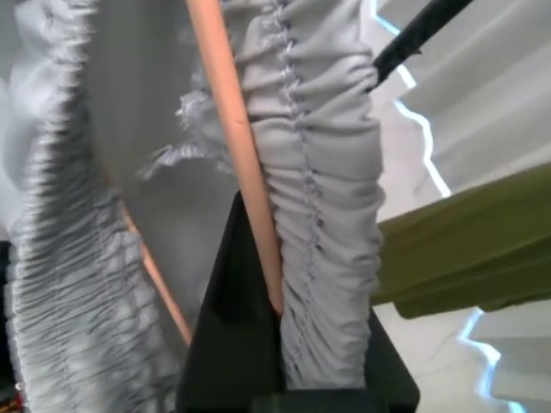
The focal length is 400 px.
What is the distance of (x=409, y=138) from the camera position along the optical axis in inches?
58.85

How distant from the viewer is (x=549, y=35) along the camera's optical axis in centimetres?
112.7

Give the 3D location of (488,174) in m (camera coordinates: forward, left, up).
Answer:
(1.304, -0.658, 0.100)

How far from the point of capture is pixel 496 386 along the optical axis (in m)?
1.268

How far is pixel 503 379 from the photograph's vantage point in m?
1.254

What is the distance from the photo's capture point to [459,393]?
123.5 cm

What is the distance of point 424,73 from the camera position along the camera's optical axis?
1.452m

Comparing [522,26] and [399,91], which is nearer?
[522,26]

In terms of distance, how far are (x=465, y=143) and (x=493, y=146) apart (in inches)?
3.99

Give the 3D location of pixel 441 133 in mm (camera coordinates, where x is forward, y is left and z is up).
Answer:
(1457, -577, 255)

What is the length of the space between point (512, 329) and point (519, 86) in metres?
0.698

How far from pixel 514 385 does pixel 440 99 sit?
36.57 inches

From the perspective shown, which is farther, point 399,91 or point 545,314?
point 399,91

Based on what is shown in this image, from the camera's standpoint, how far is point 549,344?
1.108 m

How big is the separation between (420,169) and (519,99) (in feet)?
1.203

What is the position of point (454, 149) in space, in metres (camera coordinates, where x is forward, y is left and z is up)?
(1.411, -0.599, 0.192)

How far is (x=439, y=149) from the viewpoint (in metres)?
1.462

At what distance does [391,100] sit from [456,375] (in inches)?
37.37

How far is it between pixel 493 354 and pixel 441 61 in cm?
95.5

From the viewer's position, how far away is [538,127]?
1164 mm

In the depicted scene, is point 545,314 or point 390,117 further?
point 390,117
